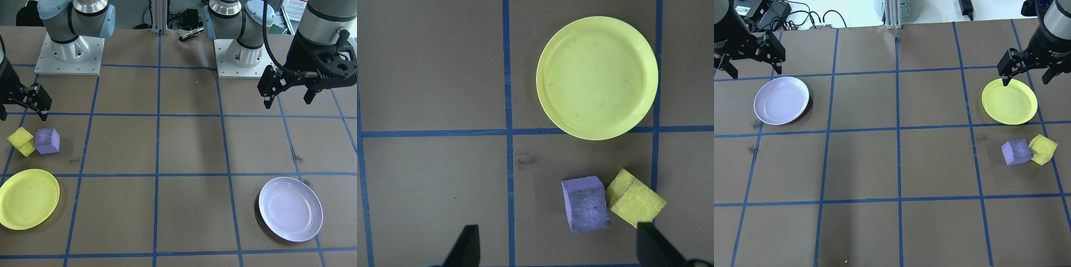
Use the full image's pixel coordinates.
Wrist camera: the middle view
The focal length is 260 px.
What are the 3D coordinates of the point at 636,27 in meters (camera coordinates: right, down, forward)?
(0.153, -0.164, 0.397)

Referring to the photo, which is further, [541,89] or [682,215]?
[682,215]

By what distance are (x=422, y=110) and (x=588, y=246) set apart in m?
0.36

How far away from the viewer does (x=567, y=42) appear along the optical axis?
397 mm

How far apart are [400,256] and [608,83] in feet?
1.49

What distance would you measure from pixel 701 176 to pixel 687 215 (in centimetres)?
6.9

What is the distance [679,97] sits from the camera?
1.347 ft

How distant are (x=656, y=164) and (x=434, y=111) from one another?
37.0 centimetres

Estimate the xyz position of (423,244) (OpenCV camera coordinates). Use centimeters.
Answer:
(-19.5, 19.1, 43.8)

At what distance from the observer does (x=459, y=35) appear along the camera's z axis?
1.304ft

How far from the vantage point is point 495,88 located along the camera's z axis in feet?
1.34

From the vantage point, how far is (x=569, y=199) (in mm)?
369

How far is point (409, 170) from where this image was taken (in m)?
0.42

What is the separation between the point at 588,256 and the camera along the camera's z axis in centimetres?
44.2

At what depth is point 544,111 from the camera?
412 mm

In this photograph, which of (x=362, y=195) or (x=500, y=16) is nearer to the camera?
(x=500, y=16)

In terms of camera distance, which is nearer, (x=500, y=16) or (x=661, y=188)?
(x=500, y=16)
